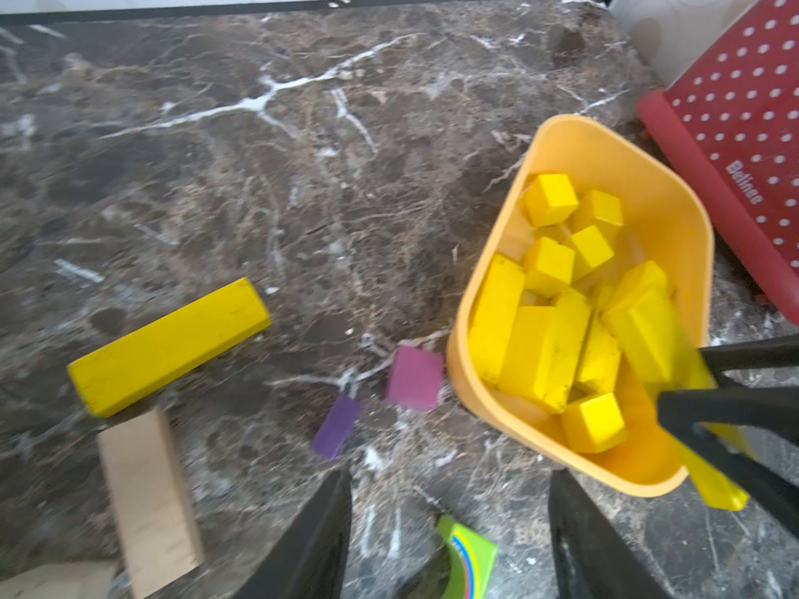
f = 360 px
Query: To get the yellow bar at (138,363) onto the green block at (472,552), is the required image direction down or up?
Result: Down
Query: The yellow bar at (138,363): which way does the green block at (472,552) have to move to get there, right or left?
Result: Left
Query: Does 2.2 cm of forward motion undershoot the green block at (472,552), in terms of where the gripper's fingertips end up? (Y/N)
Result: Y
